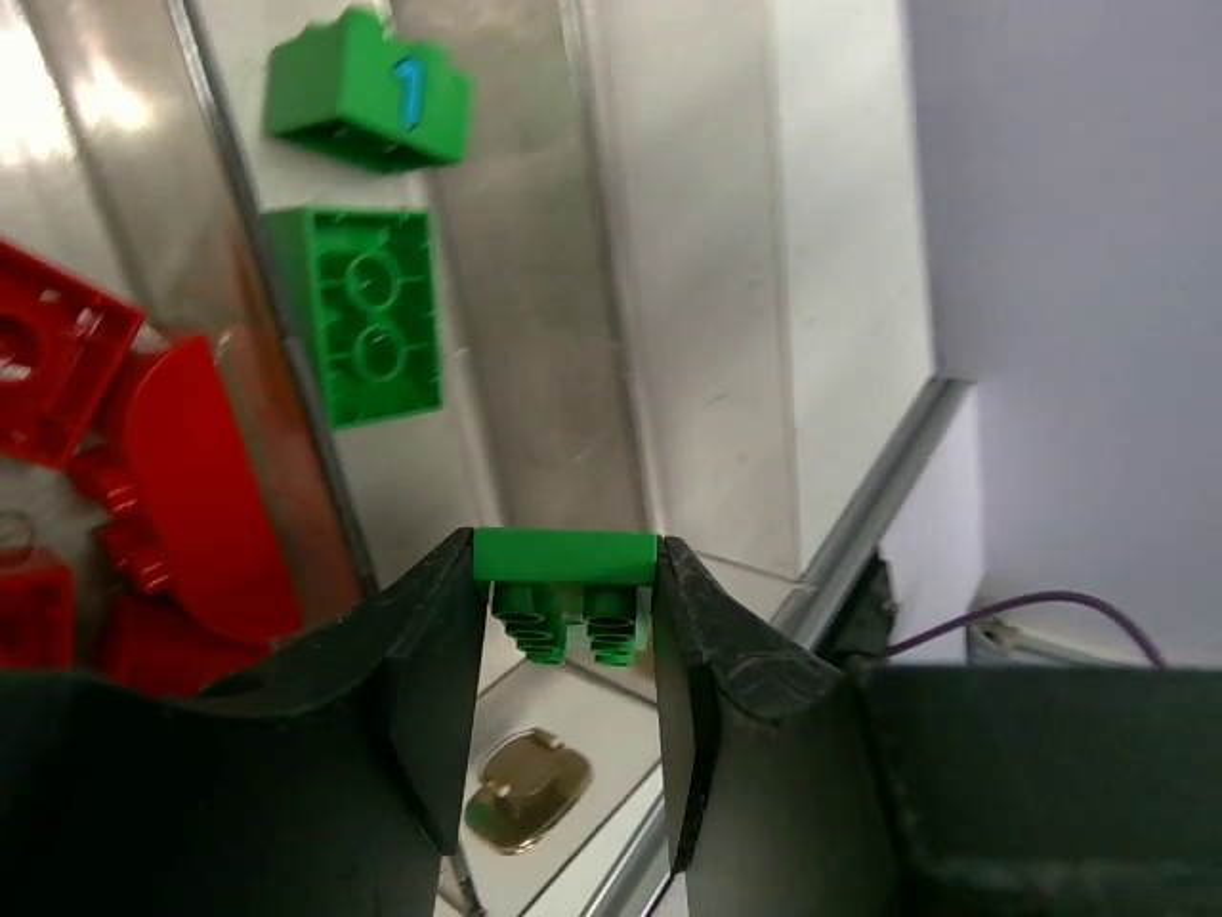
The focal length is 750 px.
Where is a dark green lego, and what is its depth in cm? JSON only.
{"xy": [375, 100], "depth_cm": 15.1}
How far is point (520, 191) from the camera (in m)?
0.179
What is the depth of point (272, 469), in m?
0.144
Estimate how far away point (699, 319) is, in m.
0.257
